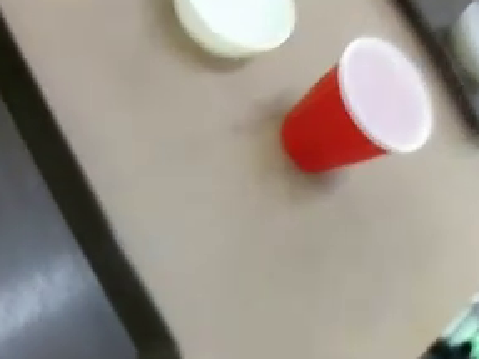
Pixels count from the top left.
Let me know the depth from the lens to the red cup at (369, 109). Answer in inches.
17.3 inches
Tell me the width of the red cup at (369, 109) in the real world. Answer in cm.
8.4 centimetres
